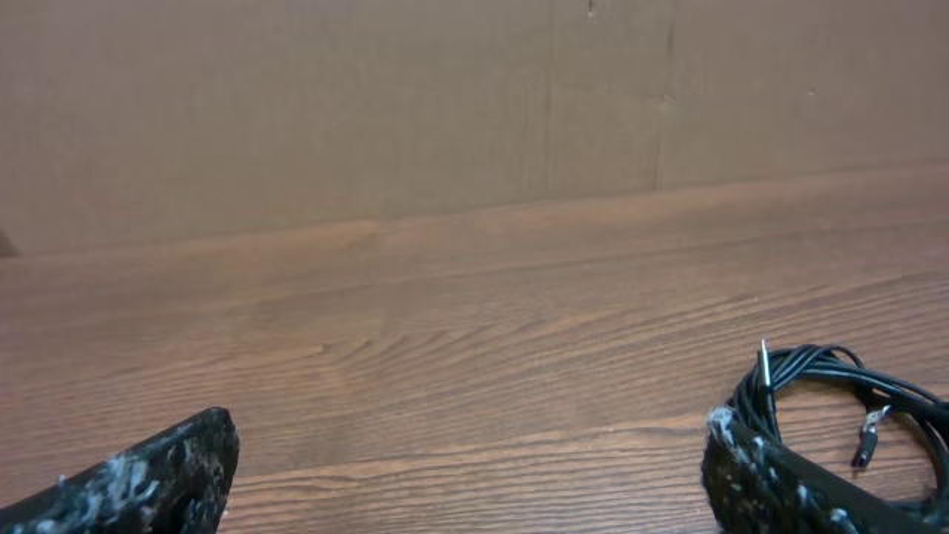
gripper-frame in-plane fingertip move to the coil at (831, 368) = Right 23.4 cm and down 12.5 cm.
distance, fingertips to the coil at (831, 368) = 32.1 cm.
